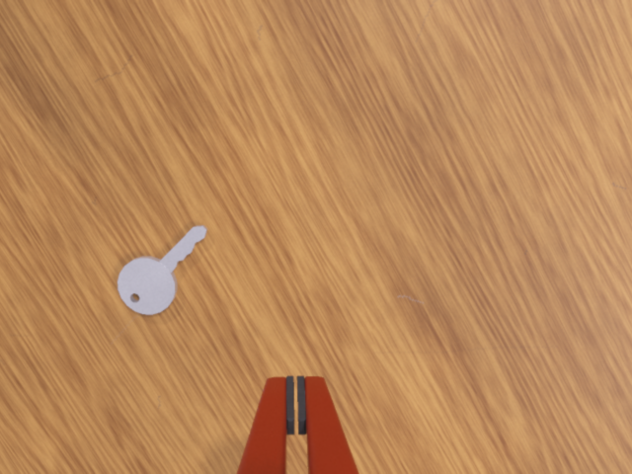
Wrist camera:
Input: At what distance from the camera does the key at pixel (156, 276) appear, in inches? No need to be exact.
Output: Around 9 inches
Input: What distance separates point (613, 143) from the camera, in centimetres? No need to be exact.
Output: Around 22 centimetres
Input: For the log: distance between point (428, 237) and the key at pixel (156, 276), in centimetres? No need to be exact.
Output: Around 11 centimetres
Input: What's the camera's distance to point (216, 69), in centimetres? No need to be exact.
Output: Around 22 centimetres
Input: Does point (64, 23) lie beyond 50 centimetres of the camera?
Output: No
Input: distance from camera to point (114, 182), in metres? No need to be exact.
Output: Around 0.23 metres
